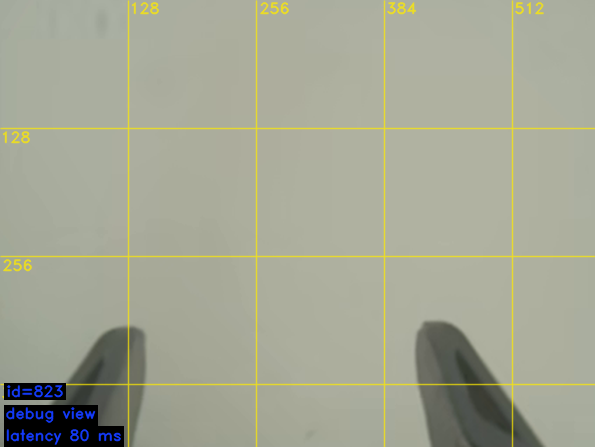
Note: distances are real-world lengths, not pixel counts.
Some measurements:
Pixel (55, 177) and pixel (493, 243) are 0.309 metres apart.
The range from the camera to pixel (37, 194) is 0.511 metres.
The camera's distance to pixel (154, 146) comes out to 0.474 metres.
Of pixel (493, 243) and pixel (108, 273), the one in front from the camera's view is pixel (493, 243).
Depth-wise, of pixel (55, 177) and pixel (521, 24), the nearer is pixel (521, 24).
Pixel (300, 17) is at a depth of 0.430 metres.
